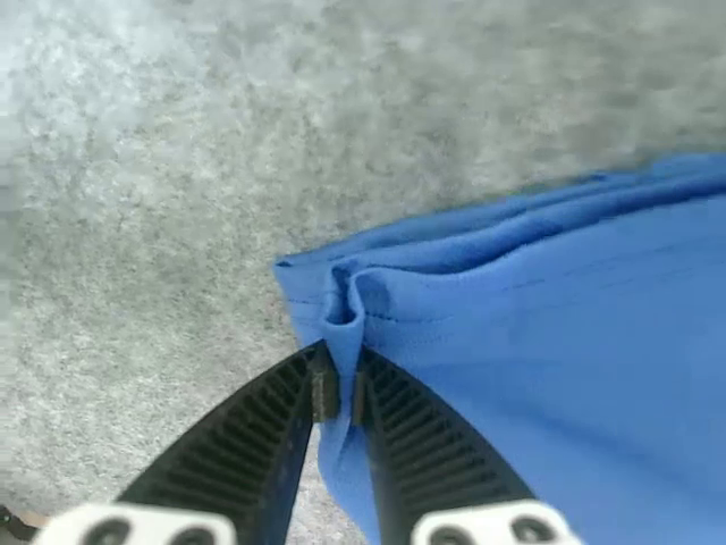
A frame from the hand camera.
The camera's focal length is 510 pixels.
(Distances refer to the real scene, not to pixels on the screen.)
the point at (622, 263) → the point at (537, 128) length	4 centimeters
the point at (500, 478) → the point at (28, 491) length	22 centimeters
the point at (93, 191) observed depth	14 centimeters
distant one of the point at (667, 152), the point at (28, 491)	The point at (28, 491)
